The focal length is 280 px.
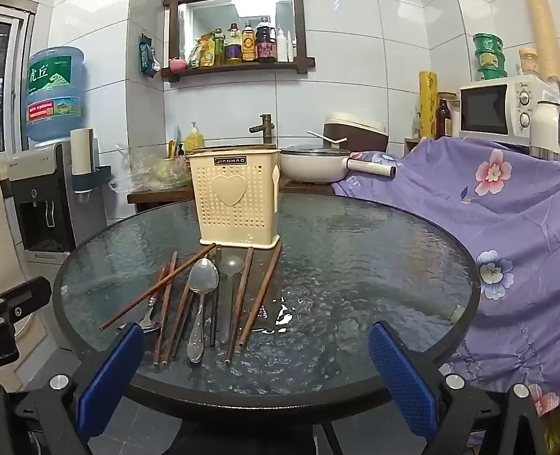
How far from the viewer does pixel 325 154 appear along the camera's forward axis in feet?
3.156

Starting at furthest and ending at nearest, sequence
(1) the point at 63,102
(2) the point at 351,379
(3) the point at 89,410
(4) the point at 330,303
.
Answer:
1. (1) the point at 63,102
2. (4) the point at 330,303
3. (2) the point at 351,379
4. (3) the point at 89,410

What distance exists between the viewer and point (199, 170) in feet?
1.390

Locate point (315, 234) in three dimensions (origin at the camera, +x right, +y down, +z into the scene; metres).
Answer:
(0.065, 0.013, 0.513)

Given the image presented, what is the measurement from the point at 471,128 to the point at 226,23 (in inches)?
50.02

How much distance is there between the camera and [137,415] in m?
0.728

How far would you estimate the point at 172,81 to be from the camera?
1.228 m

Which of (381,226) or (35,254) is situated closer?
(381,226)

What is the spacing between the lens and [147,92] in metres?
1.084

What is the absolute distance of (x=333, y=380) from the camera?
195 mm

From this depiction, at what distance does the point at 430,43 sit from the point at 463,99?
0.560 meters

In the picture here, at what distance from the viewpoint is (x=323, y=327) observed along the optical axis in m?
0.263

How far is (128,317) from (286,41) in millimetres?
1354

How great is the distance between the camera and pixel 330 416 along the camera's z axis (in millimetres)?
172

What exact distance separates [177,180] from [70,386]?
3.485ft

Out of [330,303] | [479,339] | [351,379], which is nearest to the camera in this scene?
[351,379]

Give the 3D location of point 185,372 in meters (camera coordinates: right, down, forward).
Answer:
(-0.077, 0.121, 0.199)

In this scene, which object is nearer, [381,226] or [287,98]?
[381,226]

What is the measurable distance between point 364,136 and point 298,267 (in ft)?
3.029

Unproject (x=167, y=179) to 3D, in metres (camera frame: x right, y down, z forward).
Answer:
(-0.441, -0.197, 1.028)

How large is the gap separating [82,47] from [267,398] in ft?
4.647

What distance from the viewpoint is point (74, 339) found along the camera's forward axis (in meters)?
0.210

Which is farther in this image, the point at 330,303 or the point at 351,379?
the point at 330,303
